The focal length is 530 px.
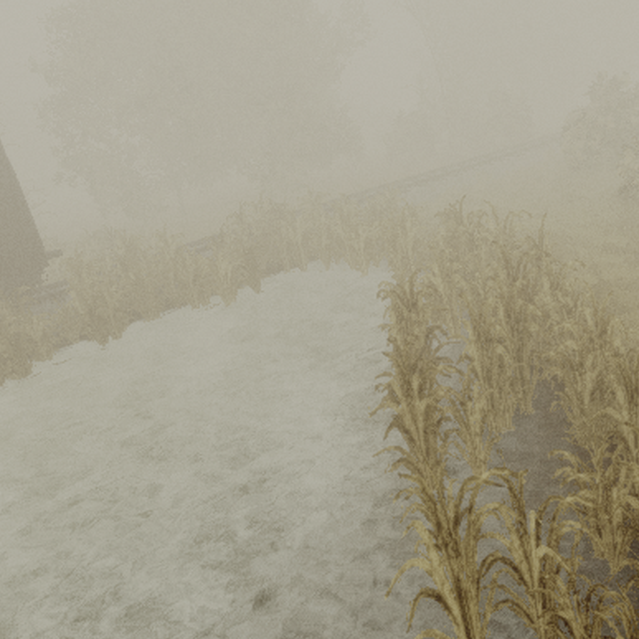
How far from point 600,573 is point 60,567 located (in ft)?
20.1

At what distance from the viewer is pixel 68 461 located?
30.4ft

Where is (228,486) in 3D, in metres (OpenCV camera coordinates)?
(-1.22, 2.26, 7.51)

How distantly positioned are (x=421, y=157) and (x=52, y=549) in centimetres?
3104

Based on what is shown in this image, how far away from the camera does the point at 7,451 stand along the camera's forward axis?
10152 mm

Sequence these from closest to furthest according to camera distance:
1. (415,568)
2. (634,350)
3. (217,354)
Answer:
(415,568) < (634,350) < (217,354)

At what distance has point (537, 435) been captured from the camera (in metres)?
6.76

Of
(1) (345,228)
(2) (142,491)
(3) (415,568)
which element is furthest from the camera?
(1) (345,228)

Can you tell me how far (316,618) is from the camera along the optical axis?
207 inches

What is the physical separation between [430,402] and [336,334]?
6046 mm

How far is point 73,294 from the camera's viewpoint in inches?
539

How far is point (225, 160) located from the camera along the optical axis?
31037 millimetres

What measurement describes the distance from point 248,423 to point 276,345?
9.73 feet

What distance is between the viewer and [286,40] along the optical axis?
28143mm

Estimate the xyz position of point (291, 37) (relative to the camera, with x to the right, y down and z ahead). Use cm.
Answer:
(-137, -1431, 2593)

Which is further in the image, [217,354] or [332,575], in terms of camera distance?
[217,354]

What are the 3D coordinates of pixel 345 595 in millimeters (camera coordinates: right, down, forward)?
(281, 2694, 5388)

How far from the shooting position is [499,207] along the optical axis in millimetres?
16774

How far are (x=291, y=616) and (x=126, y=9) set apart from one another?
2854 cm

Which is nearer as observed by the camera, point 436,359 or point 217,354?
point 436,359

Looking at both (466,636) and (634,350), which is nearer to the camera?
(466,636)
